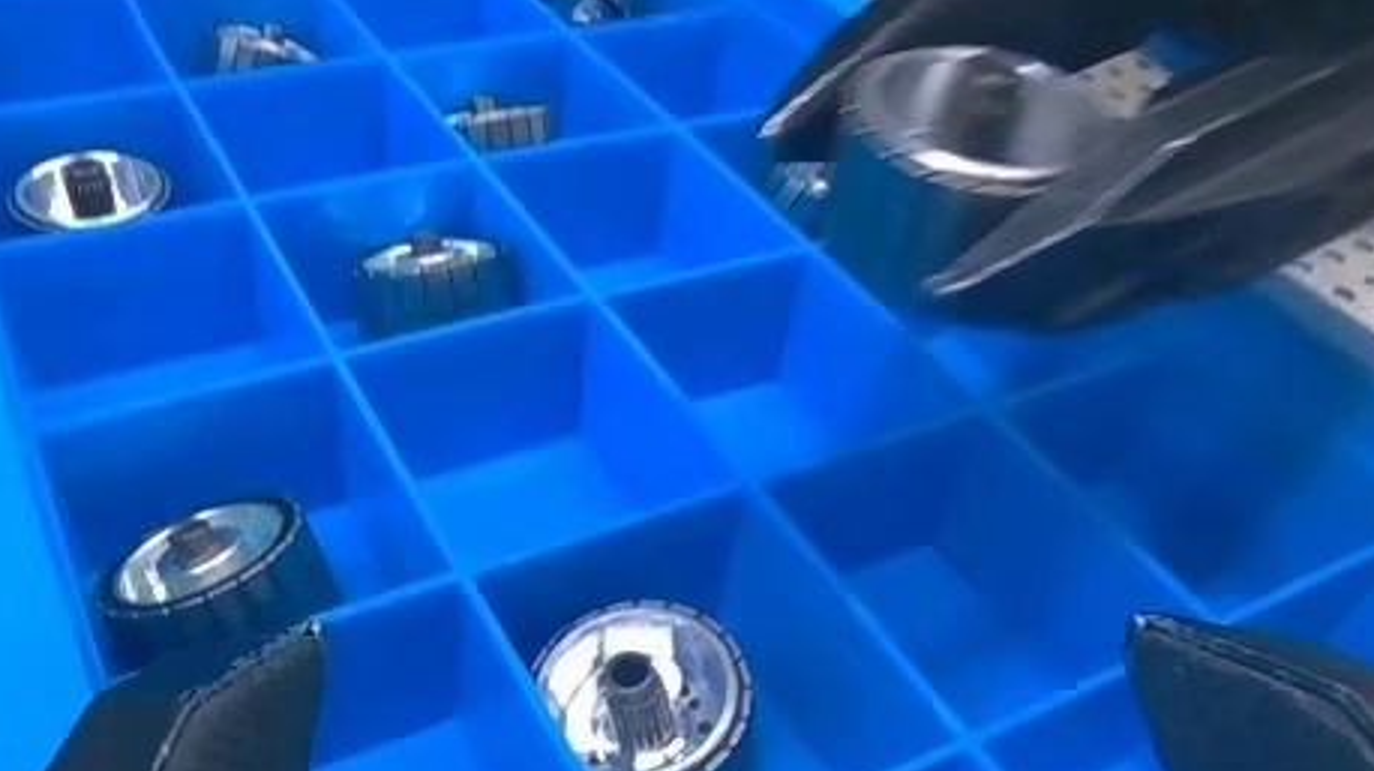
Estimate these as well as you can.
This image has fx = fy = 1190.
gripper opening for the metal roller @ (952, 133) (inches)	1.6
